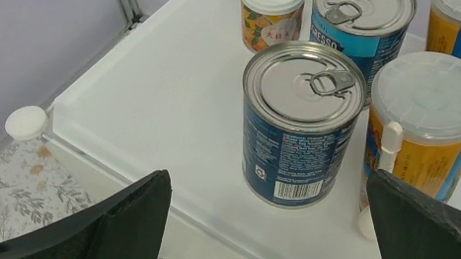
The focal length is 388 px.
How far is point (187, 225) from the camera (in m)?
0.314
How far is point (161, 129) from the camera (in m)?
0.366
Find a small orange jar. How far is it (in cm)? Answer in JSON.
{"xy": [273, 8], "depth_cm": 36.8}
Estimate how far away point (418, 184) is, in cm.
24.0
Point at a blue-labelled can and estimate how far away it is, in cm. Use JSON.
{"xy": [302, 126], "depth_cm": 24.7}
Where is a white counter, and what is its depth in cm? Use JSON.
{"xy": [164, 97], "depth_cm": 38.7}
